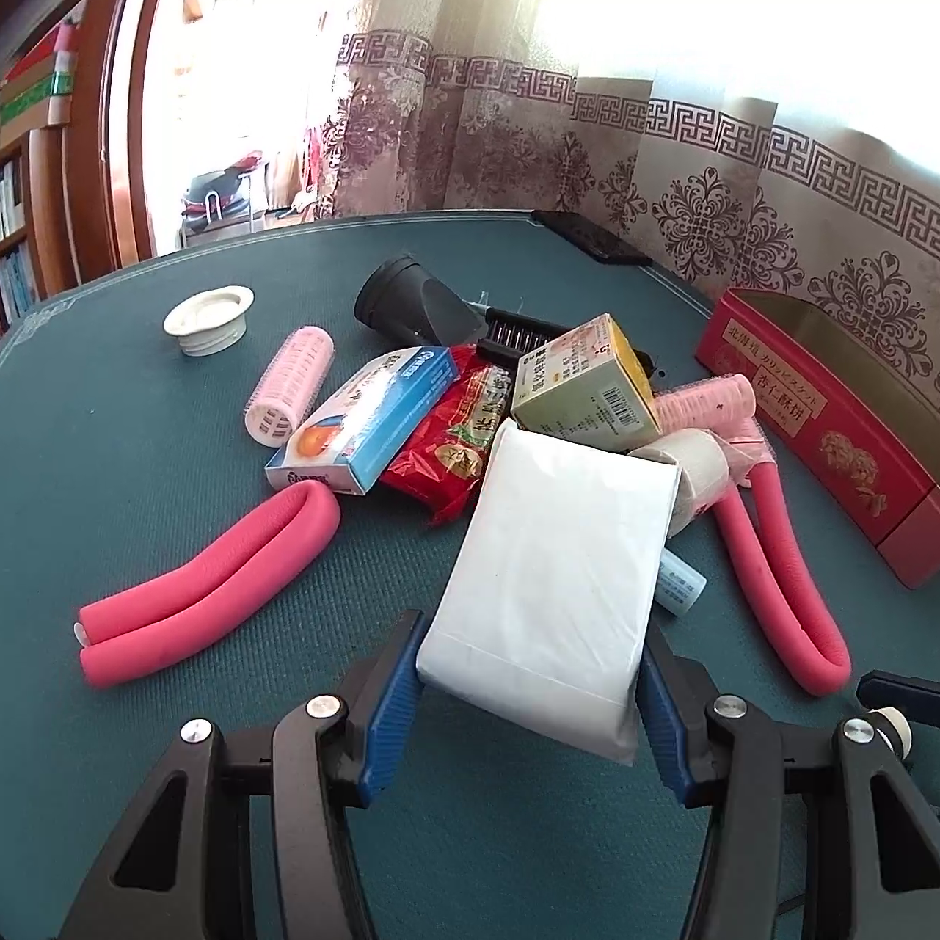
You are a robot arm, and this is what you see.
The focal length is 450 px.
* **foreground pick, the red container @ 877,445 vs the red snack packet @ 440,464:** red snack packet
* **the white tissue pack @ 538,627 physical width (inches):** 1.9
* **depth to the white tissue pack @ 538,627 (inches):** 4.0
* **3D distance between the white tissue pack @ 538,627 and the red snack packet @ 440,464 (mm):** 88
